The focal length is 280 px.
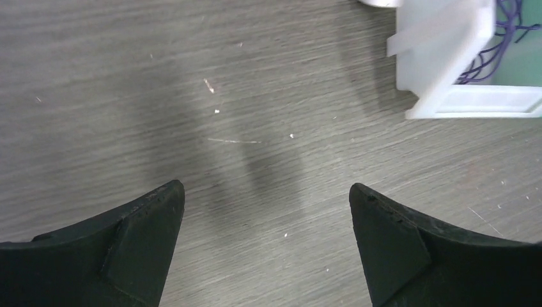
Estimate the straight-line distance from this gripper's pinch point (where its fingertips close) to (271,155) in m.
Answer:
0.052

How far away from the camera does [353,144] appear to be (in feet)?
0.698

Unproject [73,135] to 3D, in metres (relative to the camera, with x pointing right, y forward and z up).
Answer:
(-0.122, 0.169, 0.012)

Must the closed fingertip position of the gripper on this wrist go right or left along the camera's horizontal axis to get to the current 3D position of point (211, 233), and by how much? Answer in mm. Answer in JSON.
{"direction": "left", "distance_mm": 39}

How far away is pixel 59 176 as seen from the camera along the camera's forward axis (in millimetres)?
168

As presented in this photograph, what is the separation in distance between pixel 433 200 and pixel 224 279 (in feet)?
0.596

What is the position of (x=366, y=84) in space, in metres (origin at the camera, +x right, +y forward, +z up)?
(0.074, 0.214, 0.055)

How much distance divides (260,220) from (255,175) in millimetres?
33

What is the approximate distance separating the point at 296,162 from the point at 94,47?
5.96 inches

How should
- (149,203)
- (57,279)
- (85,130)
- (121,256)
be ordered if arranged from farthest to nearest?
(85,130), (149,203), (121,256), (57,279)

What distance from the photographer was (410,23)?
200 millimetres

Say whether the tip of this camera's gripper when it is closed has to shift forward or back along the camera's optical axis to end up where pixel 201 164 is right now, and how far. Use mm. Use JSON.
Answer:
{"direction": "forward", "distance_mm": 38}

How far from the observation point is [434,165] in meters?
0.231

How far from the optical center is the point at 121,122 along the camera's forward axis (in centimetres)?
17.5

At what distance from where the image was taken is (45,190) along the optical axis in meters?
0.167

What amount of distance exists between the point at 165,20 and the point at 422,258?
19.1 cm

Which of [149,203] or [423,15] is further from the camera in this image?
[423,15]

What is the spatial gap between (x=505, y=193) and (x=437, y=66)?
16.4 cm

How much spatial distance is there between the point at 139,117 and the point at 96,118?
2.5 centimetres

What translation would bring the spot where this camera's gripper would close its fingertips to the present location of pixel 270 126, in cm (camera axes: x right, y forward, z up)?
(0.2, 4.8, 3.8)

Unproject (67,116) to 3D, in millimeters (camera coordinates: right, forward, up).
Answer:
(-125, 168, 24)

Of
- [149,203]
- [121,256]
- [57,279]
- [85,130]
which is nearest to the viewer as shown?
[57,279]

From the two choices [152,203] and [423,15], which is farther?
[423,15]

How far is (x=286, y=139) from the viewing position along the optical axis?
0.200 meters

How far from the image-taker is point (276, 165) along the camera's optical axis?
199mm

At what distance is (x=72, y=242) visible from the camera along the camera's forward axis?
0.231ft

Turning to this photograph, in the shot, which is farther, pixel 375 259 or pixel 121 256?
pixel 375 259
